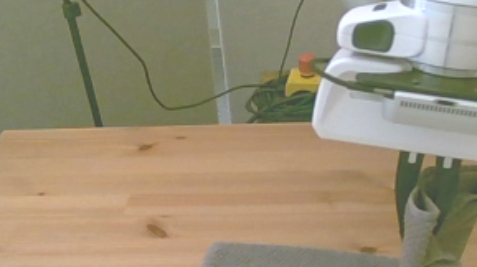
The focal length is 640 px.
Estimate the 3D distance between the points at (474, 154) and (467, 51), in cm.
9.3
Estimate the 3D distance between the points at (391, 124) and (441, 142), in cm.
4.2
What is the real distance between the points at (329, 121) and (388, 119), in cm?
4.8
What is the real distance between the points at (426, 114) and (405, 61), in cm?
4.7
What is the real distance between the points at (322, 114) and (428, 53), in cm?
10.2
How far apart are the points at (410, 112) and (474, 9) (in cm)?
9.9
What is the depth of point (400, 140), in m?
0.52
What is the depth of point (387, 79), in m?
0.51
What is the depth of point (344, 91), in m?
0.51
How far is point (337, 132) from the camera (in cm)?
53.0
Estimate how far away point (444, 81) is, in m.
0.48
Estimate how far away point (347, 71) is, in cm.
50.4
